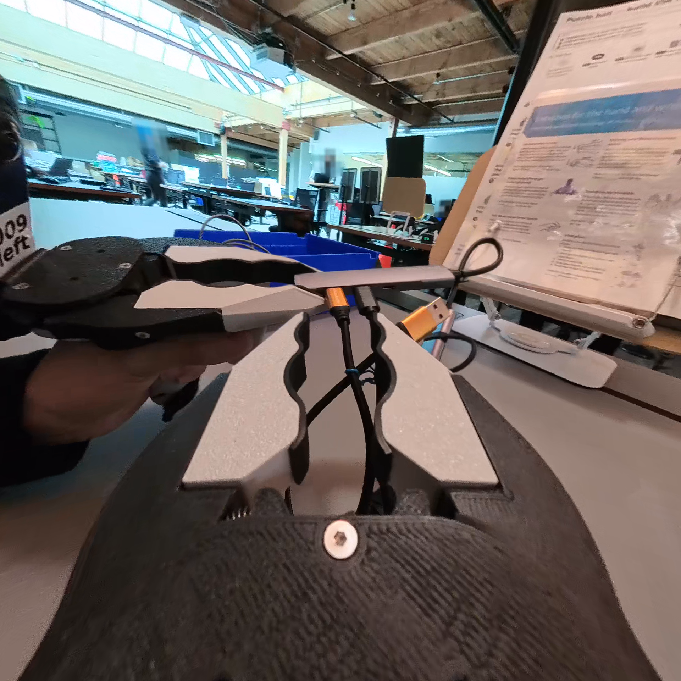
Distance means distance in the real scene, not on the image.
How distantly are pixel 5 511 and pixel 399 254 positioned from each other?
2.137m

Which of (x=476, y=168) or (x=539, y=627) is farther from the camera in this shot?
(x=476, y=168)

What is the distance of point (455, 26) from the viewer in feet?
14.019

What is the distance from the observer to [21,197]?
13.7cm

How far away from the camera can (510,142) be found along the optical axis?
1.415ft

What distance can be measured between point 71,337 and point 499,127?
0.955 m

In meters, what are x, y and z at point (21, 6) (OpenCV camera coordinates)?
(-4.294, -4.495, 3.842)

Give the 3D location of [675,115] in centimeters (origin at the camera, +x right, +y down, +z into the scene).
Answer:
(39.0, -26.2, 33.2)

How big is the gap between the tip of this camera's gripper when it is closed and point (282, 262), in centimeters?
6.0

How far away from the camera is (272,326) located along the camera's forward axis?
1.066 feet

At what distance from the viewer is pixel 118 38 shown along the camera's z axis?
447.8cm

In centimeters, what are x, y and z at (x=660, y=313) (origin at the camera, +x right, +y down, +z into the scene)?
(33.6, -2.8, 30.0)

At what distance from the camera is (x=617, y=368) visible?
444 mm

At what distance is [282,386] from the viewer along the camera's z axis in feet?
0.286

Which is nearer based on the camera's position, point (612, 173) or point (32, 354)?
point (32, 354)

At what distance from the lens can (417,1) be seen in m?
3.895

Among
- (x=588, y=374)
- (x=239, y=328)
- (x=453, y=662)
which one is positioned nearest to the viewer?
(x=453, y=662)

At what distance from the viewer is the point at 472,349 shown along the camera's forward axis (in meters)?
0.429

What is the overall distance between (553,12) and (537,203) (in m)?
0.606

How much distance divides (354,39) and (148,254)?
21.533 ft

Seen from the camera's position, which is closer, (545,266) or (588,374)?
(545,266)

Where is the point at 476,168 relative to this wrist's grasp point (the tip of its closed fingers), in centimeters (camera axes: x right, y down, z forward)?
(21.6, -25.9, 30.2)

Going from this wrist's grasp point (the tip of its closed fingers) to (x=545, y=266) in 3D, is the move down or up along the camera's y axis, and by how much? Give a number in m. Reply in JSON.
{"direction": "up", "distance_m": 0.080}

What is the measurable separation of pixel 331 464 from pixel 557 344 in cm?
47.0

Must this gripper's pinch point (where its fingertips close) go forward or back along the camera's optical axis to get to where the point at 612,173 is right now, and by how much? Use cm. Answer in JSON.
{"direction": "forward", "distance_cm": 20.0}

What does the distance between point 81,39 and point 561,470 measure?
7.393 m

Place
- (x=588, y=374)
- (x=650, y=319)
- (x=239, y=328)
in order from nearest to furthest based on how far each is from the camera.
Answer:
(x=239, y=328), (x=650, y=319), (x=588, y=374)
